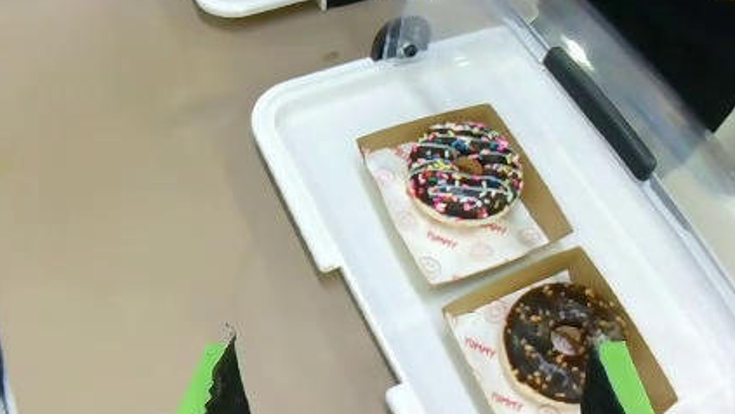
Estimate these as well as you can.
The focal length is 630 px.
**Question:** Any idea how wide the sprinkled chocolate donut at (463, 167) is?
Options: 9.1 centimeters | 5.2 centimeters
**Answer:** 9.1 centimeters

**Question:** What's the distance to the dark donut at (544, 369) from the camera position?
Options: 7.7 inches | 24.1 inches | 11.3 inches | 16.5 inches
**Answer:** 16.5 inches

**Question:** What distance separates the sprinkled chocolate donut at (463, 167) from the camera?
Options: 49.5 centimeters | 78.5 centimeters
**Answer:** 49.5 centimeters

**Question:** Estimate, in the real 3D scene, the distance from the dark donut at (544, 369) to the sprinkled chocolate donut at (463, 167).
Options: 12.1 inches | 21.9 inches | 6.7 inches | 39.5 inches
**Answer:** 6.7 inches

